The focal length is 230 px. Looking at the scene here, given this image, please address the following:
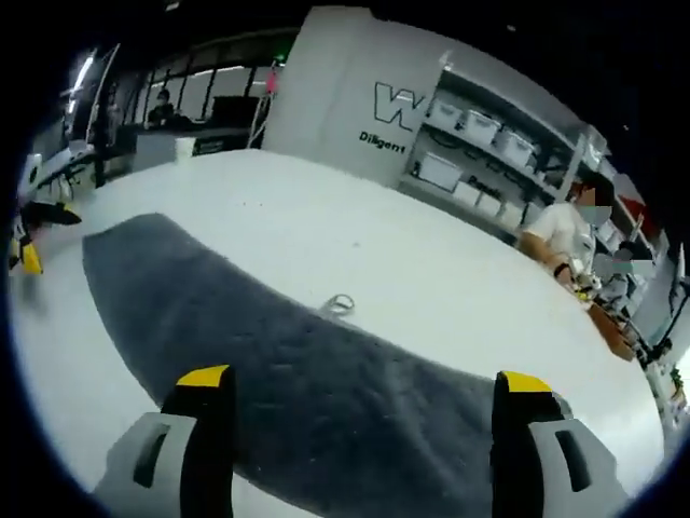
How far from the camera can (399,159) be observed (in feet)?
7.548

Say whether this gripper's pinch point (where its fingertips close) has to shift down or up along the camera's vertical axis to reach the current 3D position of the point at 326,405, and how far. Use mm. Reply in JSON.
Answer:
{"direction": "down", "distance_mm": 48}

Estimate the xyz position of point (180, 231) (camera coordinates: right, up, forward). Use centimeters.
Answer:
(-26.2, 5.4, 25.9)

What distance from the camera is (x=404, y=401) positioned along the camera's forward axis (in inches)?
6.59

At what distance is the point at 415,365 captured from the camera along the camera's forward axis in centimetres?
20.6

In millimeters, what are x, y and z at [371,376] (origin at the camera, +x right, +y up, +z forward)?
(12, -94, 183)

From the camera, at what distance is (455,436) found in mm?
144

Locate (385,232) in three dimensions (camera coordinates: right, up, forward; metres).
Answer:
(0.060, 0.077, 0.486)

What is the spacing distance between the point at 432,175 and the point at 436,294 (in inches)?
77.18

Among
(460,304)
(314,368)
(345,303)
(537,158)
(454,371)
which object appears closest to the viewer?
(314,368)

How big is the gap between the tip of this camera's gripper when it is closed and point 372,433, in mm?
68

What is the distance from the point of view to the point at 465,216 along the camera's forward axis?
7.855ft

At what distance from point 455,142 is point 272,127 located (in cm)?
209.1

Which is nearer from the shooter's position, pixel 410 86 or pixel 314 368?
pixel 314 368

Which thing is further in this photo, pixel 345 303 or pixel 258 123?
pixel 258 123

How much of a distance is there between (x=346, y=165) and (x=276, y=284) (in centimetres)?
251.2

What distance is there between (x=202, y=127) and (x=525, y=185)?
3.624 metres

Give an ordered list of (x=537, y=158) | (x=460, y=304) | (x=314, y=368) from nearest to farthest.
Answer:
(x=314, y=368)
(x=460, y=304)
(x=537, y=158)

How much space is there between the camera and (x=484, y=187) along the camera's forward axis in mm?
2211

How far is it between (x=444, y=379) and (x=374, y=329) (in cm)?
9.4

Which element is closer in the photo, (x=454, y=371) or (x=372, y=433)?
(x=372, y=433)

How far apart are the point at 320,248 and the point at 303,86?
2.585 m

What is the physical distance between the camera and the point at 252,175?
56.8cm

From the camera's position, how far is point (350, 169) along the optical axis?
2.472m

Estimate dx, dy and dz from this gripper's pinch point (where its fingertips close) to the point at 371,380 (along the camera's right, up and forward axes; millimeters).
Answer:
(0, -41, 51)

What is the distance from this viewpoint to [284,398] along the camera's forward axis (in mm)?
142

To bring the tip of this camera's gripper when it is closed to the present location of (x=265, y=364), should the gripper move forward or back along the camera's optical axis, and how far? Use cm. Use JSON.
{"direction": "forward", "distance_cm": 3.3}
